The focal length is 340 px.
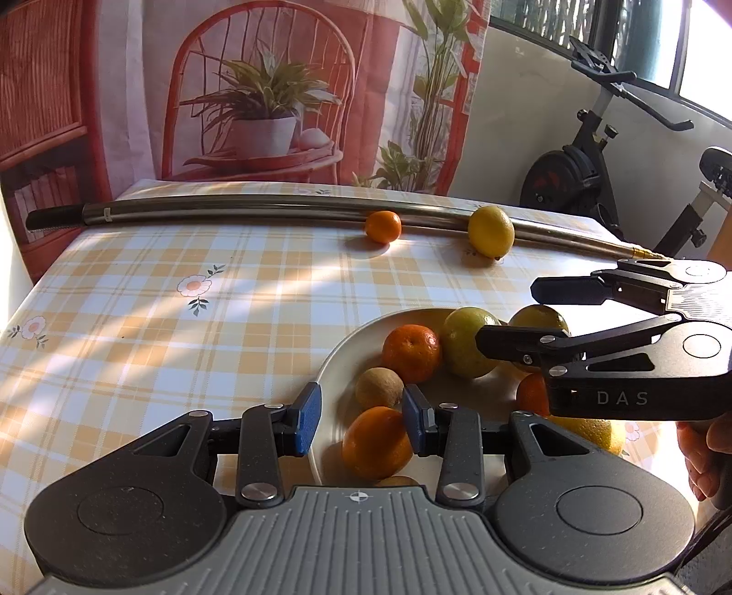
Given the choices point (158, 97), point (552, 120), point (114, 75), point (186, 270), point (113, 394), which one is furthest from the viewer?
point (552, 120)

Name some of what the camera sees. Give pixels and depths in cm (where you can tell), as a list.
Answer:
- window (649,36)
- exercise bike (589,170): 97.1 cm
- white wall (516,137): 130.4 cm
- printed curtain (273,92): 54.7 cm
- bench (137,311): 23.9 cm

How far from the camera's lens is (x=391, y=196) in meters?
0.486

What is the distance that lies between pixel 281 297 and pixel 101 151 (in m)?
0.458

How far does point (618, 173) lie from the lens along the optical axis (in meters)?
1.013

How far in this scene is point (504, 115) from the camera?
4.080ft

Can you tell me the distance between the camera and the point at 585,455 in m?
0.063

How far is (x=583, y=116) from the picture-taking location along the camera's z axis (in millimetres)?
951

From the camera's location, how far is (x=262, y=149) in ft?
2.009

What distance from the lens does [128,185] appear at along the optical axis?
470 millimetres

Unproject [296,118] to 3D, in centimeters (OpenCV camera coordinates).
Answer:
(-13.1, -39.5, 61.7)

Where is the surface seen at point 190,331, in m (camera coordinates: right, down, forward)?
(-0.126, 0.015, 0.233)

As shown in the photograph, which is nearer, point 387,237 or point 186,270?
point 186,270

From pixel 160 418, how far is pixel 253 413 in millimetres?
124

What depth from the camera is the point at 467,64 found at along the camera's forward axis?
0.800 m

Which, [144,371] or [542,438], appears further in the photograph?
[144,371]

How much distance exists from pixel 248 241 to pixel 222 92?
376 millimetres

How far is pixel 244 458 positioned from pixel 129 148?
0.602 metres
